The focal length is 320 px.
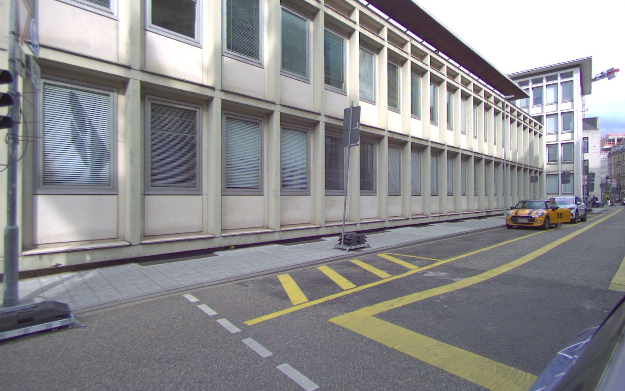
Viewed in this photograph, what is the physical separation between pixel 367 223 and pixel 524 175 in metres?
23.0

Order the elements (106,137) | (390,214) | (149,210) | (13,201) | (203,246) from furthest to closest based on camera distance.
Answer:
(390,214) > (203,246) > (149,210) > (106,137) > (13,201)

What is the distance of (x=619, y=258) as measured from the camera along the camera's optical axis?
773 cm

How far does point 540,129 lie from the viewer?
3233 cm

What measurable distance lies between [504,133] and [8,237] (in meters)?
29.5

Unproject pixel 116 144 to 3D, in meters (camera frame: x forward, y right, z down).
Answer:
(7.04, -4.29, -1.08)

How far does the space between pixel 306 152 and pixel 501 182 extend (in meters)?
19.9

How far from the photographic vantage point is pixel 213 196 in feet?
27.4

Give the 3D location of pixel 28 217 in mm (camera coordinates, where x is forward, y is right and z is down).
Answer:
(6056, -5373, 394)

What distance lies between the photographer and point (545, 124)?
112 ft

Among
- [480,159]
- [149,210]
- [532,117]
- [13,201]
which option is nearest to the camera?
[13,201]

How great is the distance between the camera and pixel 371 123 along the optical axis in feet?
44.4

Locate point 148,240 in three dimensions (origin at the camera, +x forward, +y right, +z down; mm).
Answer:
(7167, -3648, 963)

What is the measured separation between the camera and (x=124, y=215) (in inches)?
282

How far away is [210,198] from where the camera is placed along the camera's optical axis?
8.42 meters

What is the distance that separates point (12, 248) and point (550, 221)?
19061 mm

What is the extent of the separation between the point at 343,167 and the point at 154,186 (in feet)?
23.2

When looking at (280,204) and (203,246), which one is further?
(280,204)

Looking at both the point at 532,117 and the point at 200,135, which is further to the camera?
the point at 532,117

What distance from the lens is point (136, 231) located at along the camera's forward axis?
23.0ft

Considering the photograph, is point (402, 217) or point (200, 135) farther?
point (402, 217)

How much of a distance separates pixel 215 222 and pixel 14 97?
15.1 ft

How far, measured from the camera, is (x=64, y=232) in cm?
642
